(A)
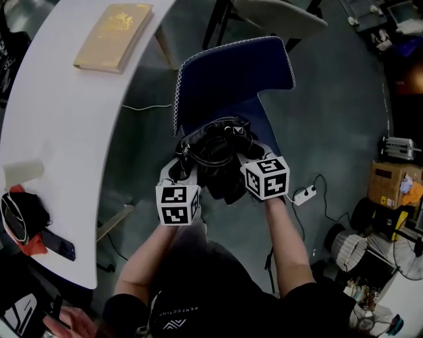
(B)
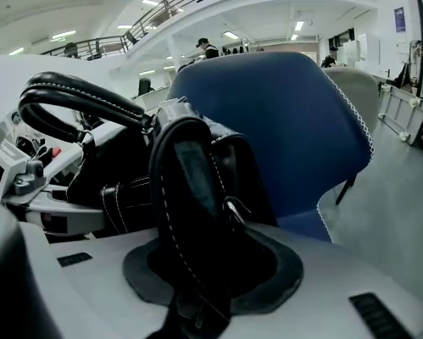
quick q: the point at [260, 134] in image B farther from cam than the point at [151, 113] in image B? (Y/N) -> N
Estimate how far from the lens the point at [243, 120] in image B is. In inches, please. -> 7.9
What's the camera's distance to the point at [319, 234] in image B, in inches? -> 10.3
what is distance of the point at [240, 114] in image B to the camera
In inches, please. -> 7.8
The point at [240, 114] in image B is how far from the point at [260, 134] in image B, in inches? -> 1.9
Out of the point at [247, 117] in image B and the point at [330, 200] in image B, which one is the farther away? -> point at [330, 200] in image B
